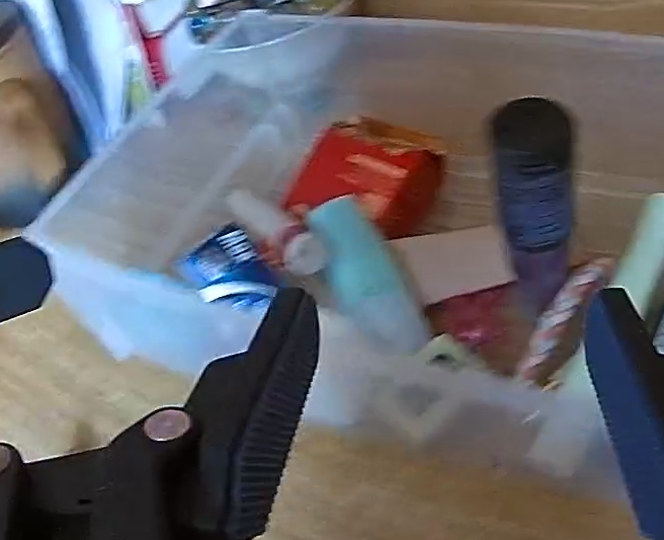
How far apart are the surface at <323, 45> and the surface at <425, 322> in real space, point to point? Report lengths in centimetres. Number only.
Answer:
14.5
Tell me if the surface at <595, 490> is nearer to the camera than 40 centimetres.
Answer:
yep
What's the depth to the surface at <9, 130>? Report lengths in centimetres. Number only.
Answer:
31.1
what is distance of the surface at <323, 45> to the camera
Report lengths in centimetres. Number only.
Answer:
28.7
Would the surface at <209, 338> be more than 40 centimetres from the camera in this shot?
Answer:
nope
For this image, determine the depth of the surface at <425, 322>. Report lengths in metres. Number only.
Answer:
0.230
